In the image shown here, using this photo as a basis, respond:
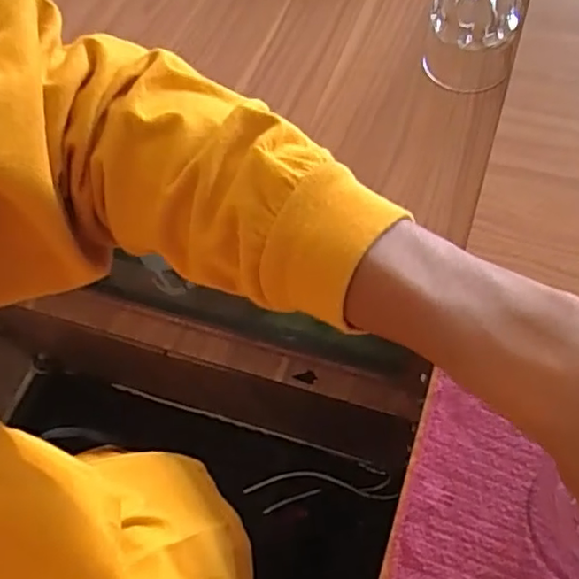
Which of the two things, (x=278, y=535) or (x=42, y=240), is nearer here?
(x=42, y=240)

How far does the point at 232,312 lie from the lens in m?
0.990

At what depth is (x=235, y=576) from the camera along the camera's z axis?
0.492 metres

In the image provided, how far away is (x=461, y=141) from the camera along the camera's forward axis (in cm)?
56.2

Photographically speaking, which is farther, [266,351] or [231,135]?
[266,351]

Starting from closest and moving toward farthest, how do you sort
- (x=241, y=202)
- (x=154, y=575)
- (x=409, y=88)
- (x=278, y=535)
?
(x=241, y=202) → (x=154, y=575) → (x=409, y=88) → (x=278, y=535)

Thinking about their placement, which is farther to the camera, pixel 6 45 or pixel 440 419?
pixel 440 419

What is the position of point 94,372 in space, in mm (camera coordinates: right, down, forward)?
(-449, 191, 1511)

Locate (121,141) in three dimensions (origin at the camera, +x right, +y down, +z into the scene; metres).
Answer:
(-0.069, -0.062, 0.262)

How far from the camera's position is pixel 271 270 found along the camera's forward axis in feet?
0.822

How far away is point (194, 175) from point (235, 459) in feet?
4.160

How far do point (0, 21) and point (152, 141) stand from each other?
0.074 metres

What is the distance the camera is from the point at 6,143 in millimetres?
237

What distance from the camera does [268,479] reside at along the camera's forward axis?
4.601 feet

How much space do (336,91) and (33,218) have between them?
16.68 inches

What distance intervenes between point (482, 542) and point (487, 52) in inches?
17.16

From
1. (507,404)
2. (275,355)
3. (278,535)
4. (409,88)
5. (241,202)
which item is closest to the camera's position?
(507,404)

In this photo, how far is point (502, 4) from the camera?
53.2 centimetres

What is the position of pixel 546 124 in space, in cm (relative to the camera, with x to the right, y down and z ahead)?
(23.4, -15.0, 52.0)

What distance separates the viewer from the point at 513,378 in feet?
0.650

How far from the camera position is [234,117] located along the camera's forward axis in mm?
259

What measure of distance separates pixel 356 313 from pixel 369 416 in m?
1.203

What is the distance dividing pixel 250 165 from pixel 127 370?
1.335m
